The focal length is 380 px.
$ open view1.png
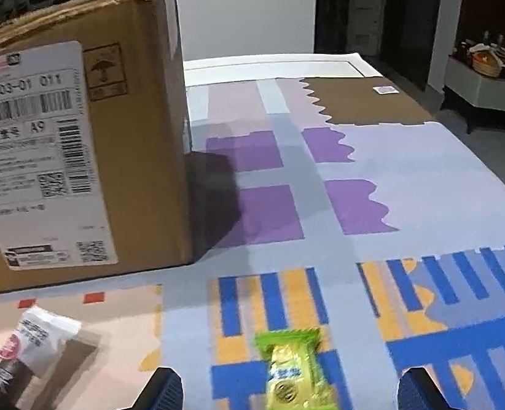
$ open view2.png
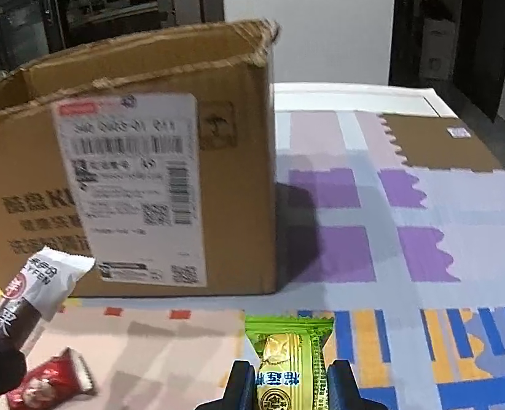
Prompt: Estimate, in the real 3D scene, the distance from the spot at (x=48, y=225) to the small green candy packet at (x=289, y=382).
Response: roughly 18.1 centimetres

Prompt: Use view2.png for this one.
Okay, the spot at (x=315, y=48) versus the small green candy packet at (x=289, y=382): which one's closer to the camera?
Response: the small green candy packet at (x=289, y=382)

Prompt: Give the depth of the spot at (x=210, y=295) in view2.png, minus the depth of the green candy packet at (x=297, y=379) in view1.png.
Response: 9.7 centimetres

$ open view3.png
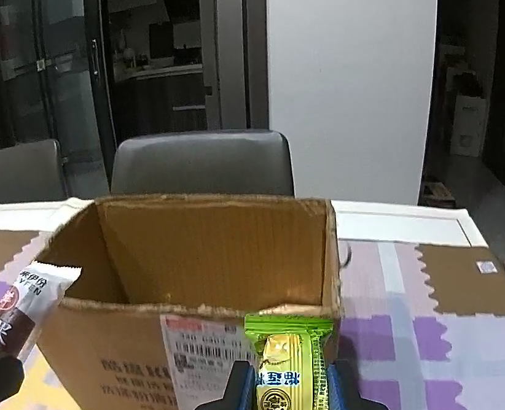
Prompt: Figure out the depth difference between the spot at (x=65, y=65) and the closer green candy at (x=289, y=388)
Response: roughly 146.9 centimetres

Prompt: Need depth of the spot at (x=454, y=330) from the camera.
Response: roughly 36.3 centimetres

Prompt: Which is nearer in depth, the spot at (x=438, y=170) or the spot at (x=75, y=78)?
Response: the spot at (x=75, y=78)

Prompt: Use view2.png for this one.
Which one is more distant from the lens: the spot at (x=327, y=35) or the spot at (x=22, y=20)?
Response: the spot at (x=22, y=20)

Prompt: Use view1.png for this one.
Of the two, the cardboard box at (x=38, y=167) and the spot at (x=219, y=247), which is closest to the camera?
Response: the cardboard box at (x=38, y=167)

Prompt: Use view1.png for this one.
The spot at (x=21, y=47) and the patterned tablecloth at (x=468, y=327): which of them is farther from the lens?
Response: the patterned tablecloth at (x=468, y=327)

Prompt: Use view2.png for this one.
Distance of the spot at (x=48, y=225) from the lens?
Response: roughly 21.3 centimetres

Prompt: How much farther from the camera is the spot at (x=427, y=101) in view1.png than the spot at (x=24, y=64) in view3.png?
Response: 79.4 centimetres

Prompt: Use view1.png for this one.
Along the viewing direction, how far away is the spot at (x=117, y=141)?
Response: roughly 16.4 centimetres

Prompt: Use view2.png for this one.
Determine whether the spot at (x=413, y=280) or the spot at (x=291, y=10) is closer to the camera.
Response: the spot at (x=413, y=280)

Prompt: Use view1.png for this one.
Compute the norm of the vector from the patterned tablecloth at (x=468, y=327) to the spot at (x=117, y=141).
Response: roughly 20.3 centimetres

